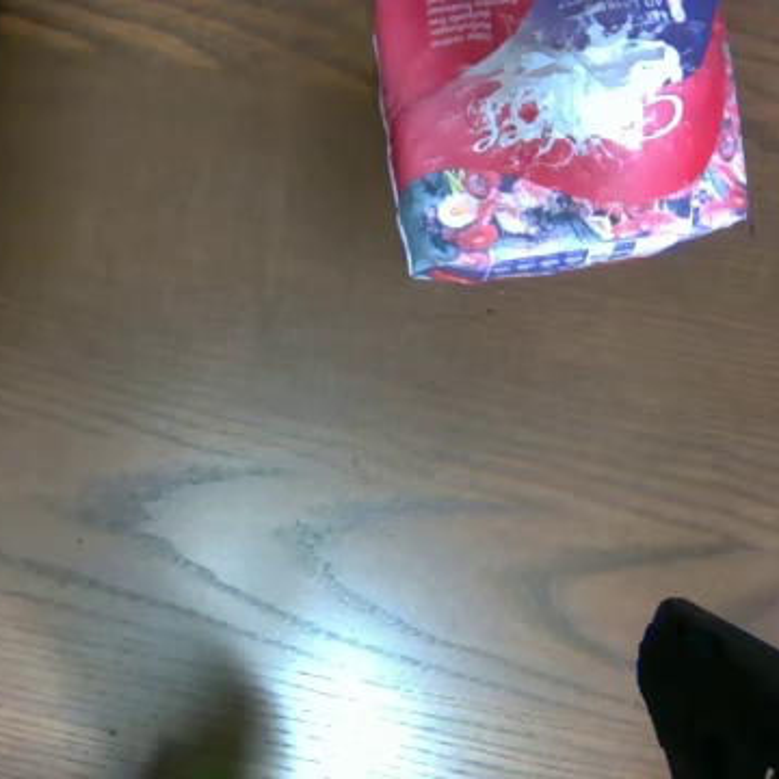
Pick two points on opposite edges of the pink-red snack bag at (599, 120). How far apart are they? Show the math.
Real size ≈ 13.3 cm
Opposite edges: (390, 146), (735, 104)
Apparent size = √((735 - 390)² + (146 - 104)²) = 348 px
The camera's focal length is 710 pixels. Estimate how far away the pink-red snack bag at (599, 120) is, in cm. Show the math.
Depth = focal length × real size / apparent size = 710 × 13.3 / 348 = 27.1 cm
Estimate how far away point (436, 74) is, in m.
0.27
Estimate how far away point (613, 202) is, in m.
0.27
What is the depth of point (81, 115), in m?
0.34
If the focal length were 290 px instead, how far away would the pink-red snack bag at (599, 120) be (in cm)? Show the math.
Depth = focal length × real size / apparent size = 290 × 13.3 / 348 = 11.1 cm
